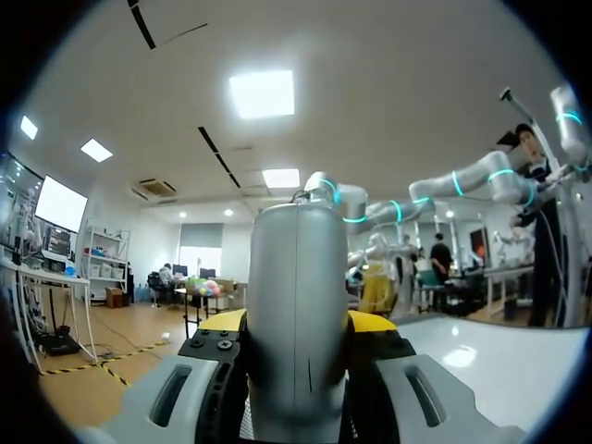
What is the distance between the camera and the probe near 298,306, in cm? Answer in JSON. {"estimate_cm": 7.3}
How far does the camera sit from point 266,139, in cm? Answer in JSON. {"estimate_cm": 236.6}
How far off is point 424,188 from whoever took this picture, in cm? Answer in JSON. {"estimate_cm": 63.1}
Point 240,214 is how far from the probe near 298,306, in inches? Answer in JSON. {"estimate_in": 197.8}
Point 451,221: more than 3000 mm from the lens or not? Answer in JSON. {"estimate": true}
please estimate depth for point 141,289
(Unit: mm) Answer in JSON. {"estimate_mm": 3520}
